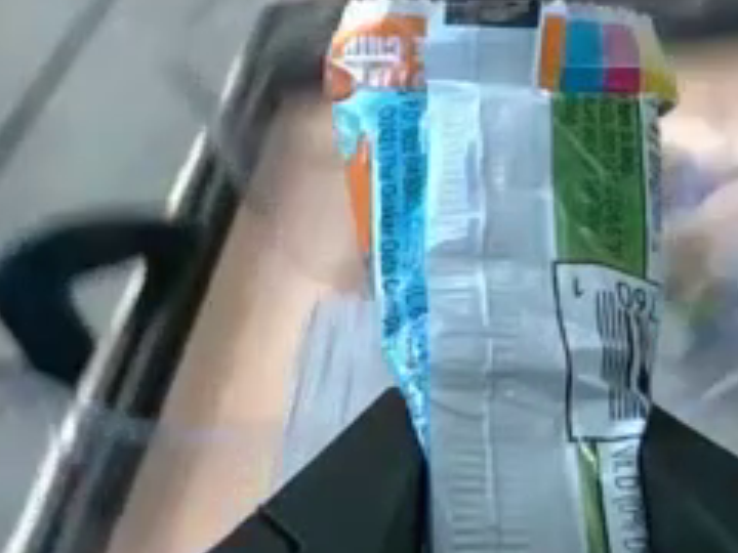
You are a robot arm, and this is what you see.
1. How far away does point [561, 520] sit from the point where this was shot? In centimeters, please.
8.6 cm.
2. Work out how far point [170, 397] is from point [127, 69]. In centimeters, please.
246.0 cm.
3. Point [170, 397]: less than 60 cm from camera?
Yep.
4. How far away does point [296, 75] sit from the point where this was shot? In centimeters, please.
57.3 cm.
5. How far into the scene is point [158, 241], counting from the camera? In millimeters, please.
453 mm.
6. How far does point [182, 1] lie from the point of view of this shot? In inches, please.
117.1 in.
